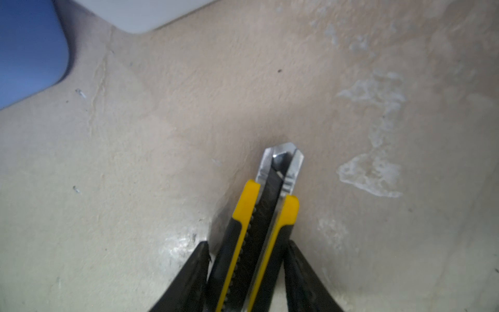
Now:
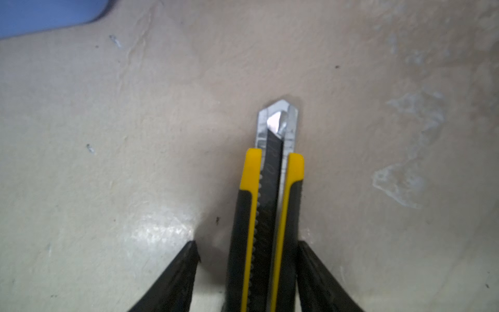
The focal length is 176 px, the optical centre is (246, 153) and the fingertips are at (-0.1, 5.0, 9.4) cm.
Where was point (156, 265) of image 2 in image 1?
[148, 286]
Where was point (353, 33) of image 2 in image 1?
[289, 34]
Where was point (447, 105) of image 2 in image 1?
[406, 84]
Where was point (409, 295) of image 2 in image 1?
[405, 290]
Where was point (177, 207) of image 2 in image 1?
[156, 230]
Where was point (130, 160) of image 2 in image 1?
[109, 194]
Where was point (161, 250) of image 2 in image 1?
[149, 271]
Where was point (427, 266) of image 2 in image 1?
[420, 257]
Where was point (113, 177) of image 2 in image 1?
[99, 211]
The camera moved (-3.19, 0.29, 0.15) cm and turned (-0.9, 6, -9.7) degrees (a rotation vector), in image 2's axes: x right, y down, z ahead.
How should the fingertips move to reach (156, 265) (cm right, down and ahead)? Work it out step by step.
Same point in image 1: (148, 286)
Lens distortion: small
Without the rotation = (148, 286) rotated by (0.9, -6, 9.7) degrees = (101, 270)
Parallax in x = 101 − 156 = -55 px
Pixels from centre = 101 − 246 = -145 px
Depth = (focal length × move right − pixels from centre × move ahead) / parallax = (176 × (-3.19) − (-145) × 0.15) / (-55) = (-561.44 − (-21.75)) / (-55) = -539.69 / (-55) = 9.8 cm
Right of the camera ≈ -5.0 cm
Down from the camera ≈ 5.8 cm
Offset = (right, down, depth) − fingertips = (-5.0, 5.8, 9.8) − (-0.1, 5.0, 9.4) = (-4.9, 0.8, 0.4) cm
Between the fingers? maybe
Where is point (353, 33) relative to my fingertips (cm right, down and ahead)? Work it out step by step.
Same point in image 1: (289, 34)
Lens distortion: small
Without the rotation = (289, 34) rotated by (0.9, -6, 9.7) degrees = (290, 40)
Parallax in x = 290 − 353 = -63 px
Pixels from centre = 290 − 246 = 44 px
Depth = (focal length × move right − pixels from centre × move ahead) / parallax = (176 × (-3.19) − 44 × 0.15) / (-63) = (-561.44 − 6.6) / (-63) = -568.04 / (-63) = 9.0 cm
Right of the camera ≈ 5.5 cm
Down from the camera ≈ -5.8 cm
Offset = (right, down, depth) − fingertips = (5.5, -5.8, 9.0) − (-0.1, 5.0, 9.4) = (5.6, -10.8, -0.4) cm
Between the fingers? no
